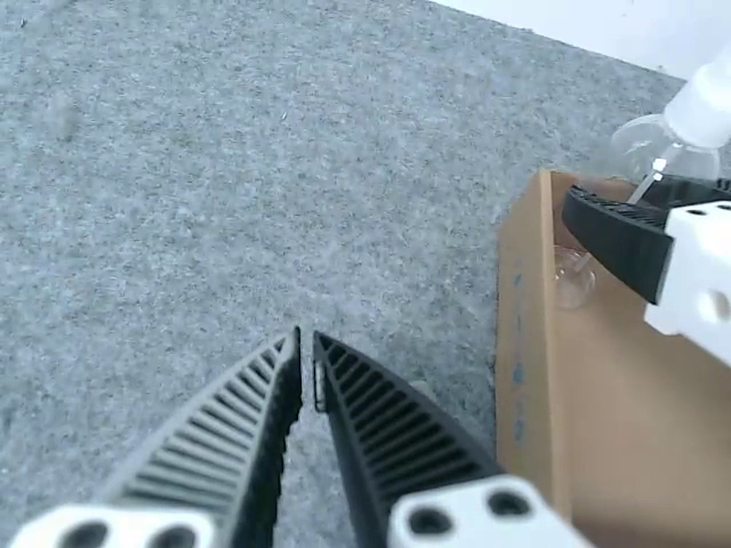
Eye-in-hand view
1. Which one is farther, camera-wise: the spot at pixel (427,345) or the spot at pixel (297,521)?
the spot at pixel (427,345)
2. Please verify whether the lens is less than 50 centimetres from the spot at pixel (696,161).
yes
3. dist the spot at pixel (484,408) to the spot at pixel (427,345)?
3.7 centimetres
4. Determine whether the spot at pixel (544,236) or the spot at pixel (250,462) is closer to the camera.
the spot at pixel (250,462)
